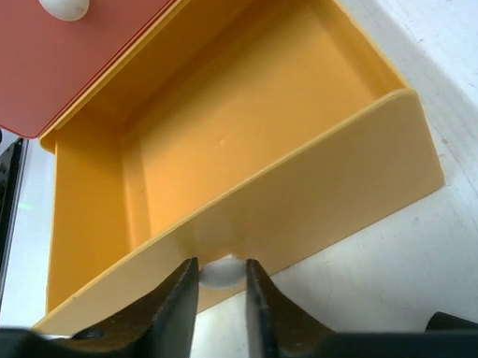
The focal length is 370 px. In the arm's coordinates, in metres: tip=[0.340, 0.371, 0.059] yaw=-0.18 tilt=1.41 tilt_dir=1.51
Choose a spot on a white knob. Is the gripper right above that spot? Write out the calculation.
White knob: at (63, 11)
Where the gripper would land: (221, 268)
Gap right in the image ≈ -0.038 m
Gap up in the image ≈ 0.108 m
Image right, in the arm's axes = (cos(yaw), sin(yaw)) = (cos(-0.18), sin(-0.18)) = (0.984, -0.179)
Image up, in the arm's axes = (-sin(yaw), cos(yaw)) = (0.179, 0.984)
Move = gap right * image right + gap up * image up = -0.038 * (0.984, -0.179) + 0.108 * (0.179, 0.984) = (-0.018, 0.113) m
Goal = tip + move = (0.340, 0.371) + (-0.018, 0.113) = (0.322, 0.484) m
Distance to move = sqrt((-0.018)^2 + 0.113^2) = 0.114 m
Lined up (within 0.02 m)? 0.114 >= 0.02, so no
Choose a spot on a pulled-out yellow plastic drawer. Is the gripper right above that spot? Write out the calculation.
Pulled-out yellow plastic drawer: at (253, 131)
Where the gripper would land: (221, 268)
Gap right in the image ≈ -0.004 m
Gap up in the image ≈ 0.100 m
Image right, in the arm's axes = (cos(yaw), sin(yaw)) = (cos(-0.18), sin(-0.18)) = (0.984, -0.179)
Image up, in the arm's axes = (-sin(yaw), cos(yaw)) = (0.179, 0.984)
Move = gap right * image right + gap up * image up = -0.004 * (0.984, -0.179) + 0.100 * (0.179, 0.984) = (0.014, 0.099) m
Goal = tip + move = (0.340, 0.371) + (0.014, 0.099) = (0.354, 0.470) m
Distance to move = sqrt(0.014^2 + 0.099^2) = 0.100 m
Lined up (within 0.02 m)? 0.100 >= 0.02, so no
